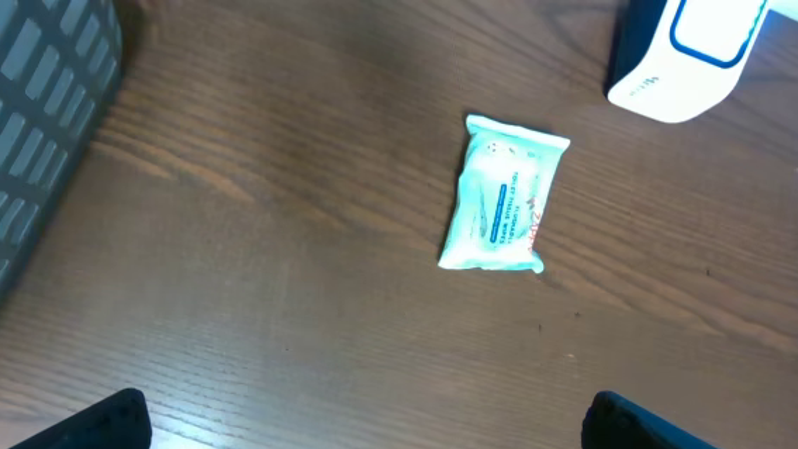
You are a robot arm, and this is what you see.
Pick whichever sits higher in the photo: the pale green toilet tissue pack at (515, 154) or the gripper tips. The pale green toilet tissue pack at (515, 154).
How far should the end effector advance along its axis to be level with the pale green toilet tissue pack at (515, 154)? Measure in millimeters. 294 millimeters.
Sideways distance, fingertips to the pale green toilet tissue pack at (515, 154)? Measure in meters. Right by 0.122 meters.
